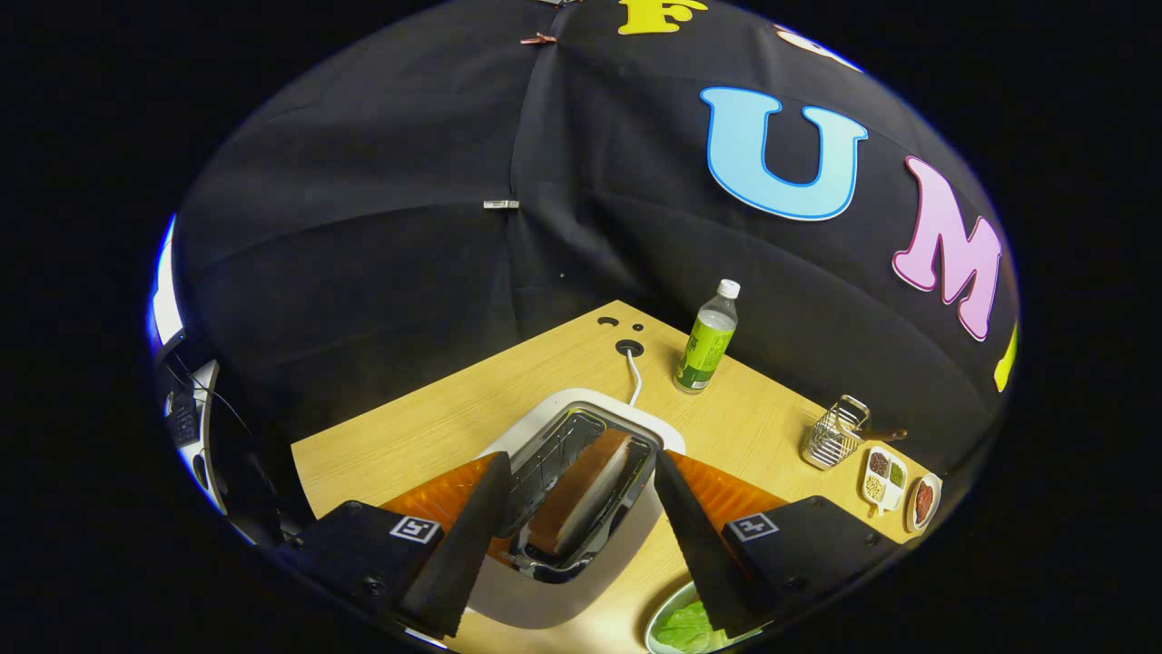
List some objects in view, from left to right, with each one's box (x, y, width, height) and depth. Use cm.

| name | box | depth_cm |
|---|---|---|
| bread slice | [528, 429, 102, 127] | 12.3 |
| green labeled bottle | [674, 279, 66, 114] | 40.5 |

